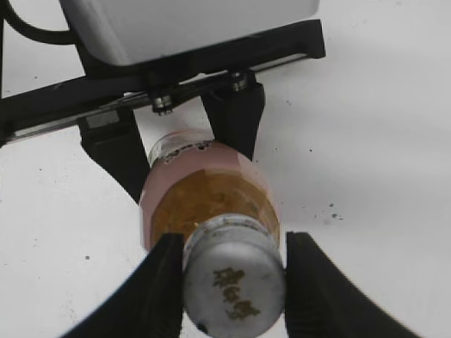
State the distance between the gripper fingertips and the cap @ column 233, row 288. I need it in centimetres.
roughly 1.0 cm
